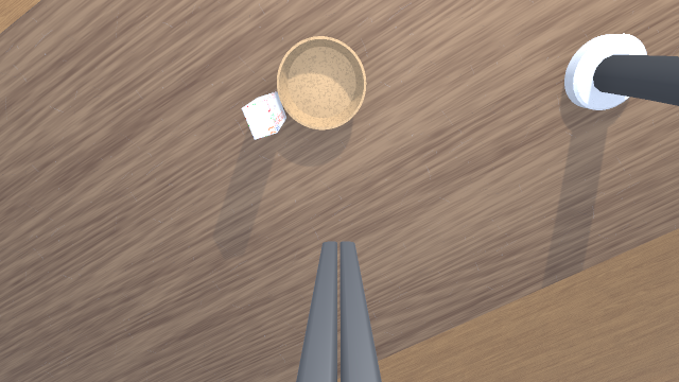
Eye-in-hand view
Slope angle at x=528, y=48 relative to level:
0 degrees
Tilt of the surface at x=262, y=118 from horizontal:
0 degrees
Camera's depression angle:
67 degrees
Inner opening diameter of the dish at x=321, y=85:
4in
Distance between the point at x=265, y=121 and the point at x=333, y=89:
4in
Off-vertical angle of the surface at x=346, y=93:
90 degrees
